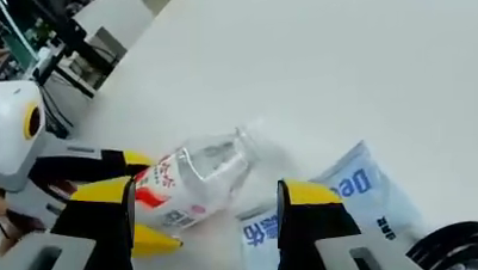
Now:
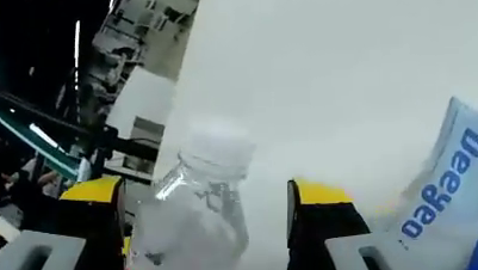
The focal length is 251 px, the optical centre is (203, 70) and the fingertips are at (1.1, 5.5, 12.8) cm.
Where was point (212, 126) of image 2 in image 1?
[169, 67]
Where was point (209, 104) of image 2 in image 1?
[175, 50]
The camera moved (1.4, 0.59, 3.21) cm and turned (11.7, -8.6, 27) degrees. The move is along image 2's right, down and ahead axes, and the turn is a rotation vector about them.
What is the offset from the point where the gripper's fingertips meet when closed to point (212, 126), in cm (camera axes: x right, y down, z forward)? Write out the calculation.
In image 1: (169, 67)
Lens distortion: too large to triangulate
Depth ≈ 34.6 cm
Right of the camera = (x − centre x) × depth ÷ focal length = (212 − 203) × 34.6 ÷ 251 = 1.2 cm
Down from the camera = (y − centre y) × depth ÷ focal length = (126 − 70) × 34.6 ÷ 251 = 7.7 cm
Offset = (right, down, depth) − fingertips = (1.2, 7.7, 34.6) − (1.1, 5.5, 12.8) = (0.1, 2.2, 21.8) cm
Between the fingers? no
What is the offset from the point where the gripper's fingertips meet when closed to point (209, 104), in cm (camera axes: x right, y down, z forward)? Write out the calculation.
In image 1: (175, 50)
Lens distortion: small
Corrected for the turn = (175, 50) rotated by (-11.7, 8.6, -27) degrees = (217, 106)
Shift in x = 217 − 209 = 8 px, too small to triangulate
Depth ≈ 38.8 cm
Right of the camera = (x − centre x) × depth ÷ focal length = (209 − 203) × 38.8 ÷ 251 = 0.9 cm
Down from the camera = (y − centre y) × depth ÷ focal length = (104 − 70) × 38.8 ÷ 251 = 5.3 cm
Offset = (right, down, depth) − fingertips = (0.9, 5.3, 38.8) − (1.1, 5.5, 12.8) = (-0.2, -0.2, 26.0) cm
Between the fingers? no
